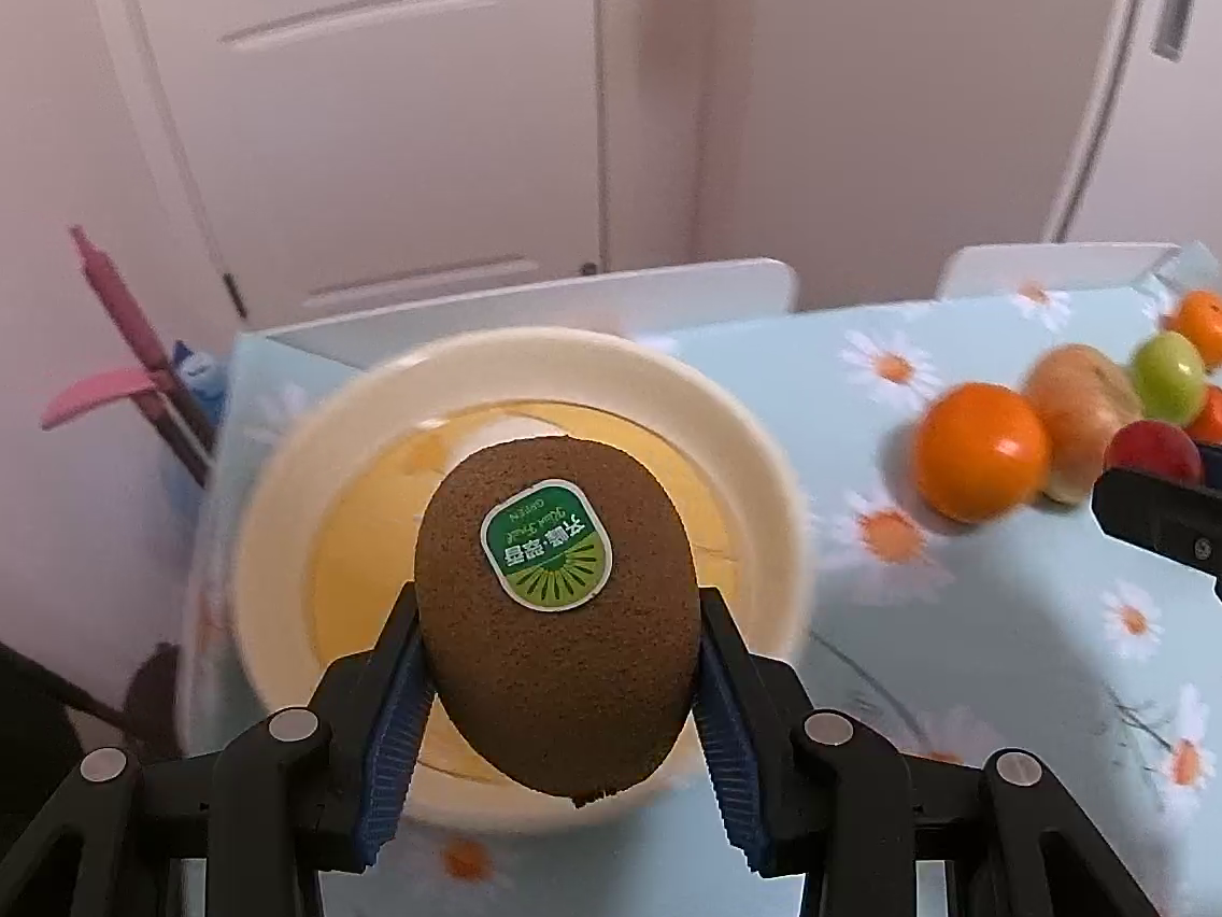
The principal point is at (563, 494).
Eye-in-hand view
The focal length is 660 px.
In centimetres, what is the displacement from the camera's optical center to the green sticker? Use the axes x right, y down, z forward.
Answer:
(-0.3, 1.6, 9.5)
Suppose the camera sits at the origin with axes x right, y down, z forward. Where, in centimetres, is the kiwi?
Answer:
(0.1, 3.7, 8.8)
